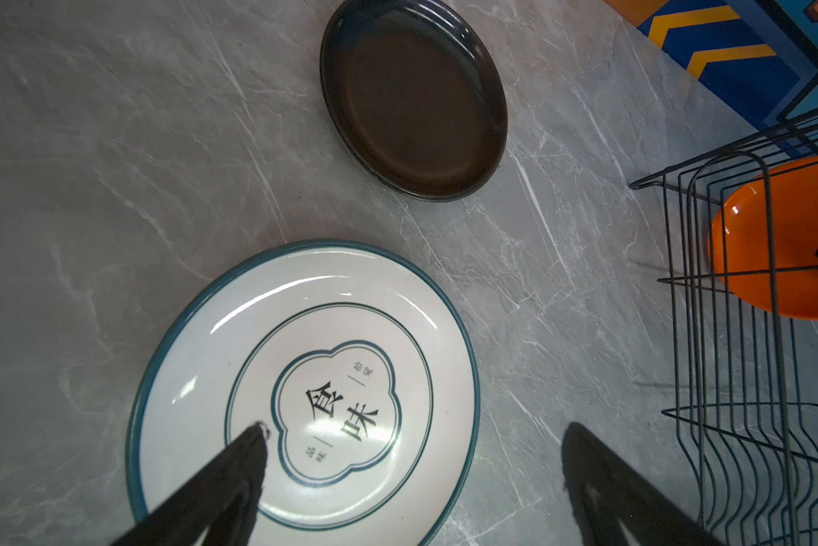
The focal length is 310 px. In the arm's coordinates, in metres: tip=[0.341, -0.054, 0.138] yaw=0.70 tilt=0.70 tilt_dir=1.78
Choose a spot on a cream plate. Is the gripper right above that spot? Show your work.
Cream plate: pixel (322, 344)
Going straight down, the gripper lands at: (353, 381)
Error right in the image: about -0.019 m
Error up in the image: about 0.021 m
Image right, in the arm's axes = (cos(yaw), sin(yaw)) = (cos(0.70), sin(0.70)) = (0.765, 0.644)
Image up, in the arm's axes = (-sin(yaw), cos(yaw)) = (-0.644, 0.765)
Move = error right * image right + error up * image up = -0.019 * (0.765, 0.644) + 0.021 * (-0.644, 0.765) = (-0.028, 0.004) m
New position = tip + move = (0.341, -0.054) + (-0.028, 0.004) = (0.313, -0.050) m
Length of the move = sqrt((-0.028)^2 + 0.004^2) = 0.028 m
Lined up (within 0.02 m)? 0.028 >= 0.02, so no
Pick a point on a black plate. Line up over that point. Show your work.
Black plate: pixel (410, 76)
Going straight down, the gripper lands at: (353, 381)
Error right in the image: about 0.044 m
Error up in the image: about 0.212 m
Image right, in the arm's axes = (cos(yaw), sin(yaw)) = (cos(0.70), sin(0.70)) = (0.765, 0.644)
Image up, in the arm's axes = (-sin(yaw), cos(yaw)) = (-0.644, 0.765)
Move = error right * image right + error up * image up = 0.044 * (0.765, 0.644) + 0.212 * (-0.644, 0.765) = (-0.103, 0.191) m
New position = tip + move = (0.341, -0.054) + (-0.103, 0.191) = (0.238, 0.137) m
Length of the move = sqrt((-0.103)^2 + 0.191^2) = 0.217 m
Lined up to begin with (within 0.02 m)? 0.217 >= 0.02, so no
